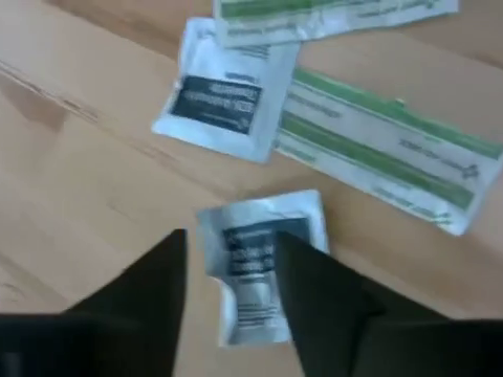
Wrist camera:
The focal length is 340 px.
Looking at the small white antiseptic packet at (221, 111) and the green-and-white strip packet at (427, 167), what sits nearer the lens is the green-and-white strip packet.
The small white antiseptic packet at (221, 111) lies at a distance from the green-and-white strip packet at (427, 167) of about 8.0 centimetres.
End to end, the green-and-white strip packet at (427, 167) spans about 7.6 centimetres.
The true width of the green-and-white strip packet at (427, 167) is 3.4 centimetres.
